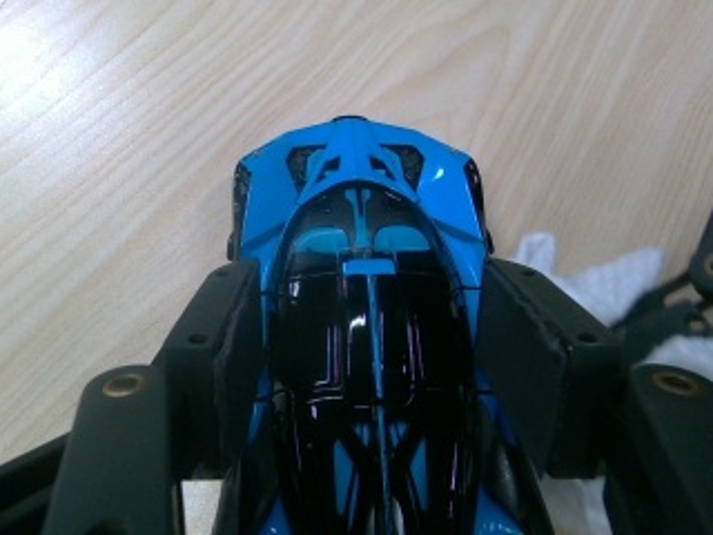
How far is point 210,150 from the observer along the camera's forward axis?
0.162 m

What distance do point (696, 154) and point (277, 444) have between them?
175mm

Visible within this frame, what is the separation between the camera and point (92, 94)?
16.9 centimetres

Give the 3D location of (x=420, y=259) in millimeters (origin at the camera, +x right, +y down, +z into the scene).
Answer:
(14, -2, 110)

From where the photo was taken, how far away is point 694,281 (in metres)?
0.099

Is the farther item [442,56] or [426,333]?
[442,56]

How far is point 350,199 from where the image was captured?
0.422 ft

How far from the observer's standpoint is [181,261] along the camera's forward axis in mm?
142

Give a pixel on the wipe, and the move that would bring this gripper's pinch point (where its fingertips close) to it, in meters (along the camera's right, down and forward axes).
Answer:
(622, 277), offset (0.068, -0.005, 0.018)

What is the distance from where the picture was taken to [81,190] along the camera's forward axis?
5.93 inches

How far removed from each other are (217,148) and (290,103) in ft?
0.105

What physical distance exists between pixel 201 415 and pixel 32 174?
0.130 meters

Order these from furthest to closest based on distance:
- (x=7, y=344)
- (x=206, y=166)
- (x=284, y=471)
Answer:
1. (x=206, y=166)
2. (x=7, y=344)
3. (x=284, y=471)

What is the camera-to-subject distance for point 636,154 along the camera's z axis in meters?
0.173

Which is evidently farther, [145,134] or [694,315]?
[145,134]

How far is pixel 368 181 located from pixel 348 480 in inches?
3.05

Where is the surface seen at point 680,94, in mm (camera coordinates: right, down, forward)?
(121, -65, 188)

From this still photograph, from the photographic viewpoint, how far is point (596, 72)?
19.1 centimetres
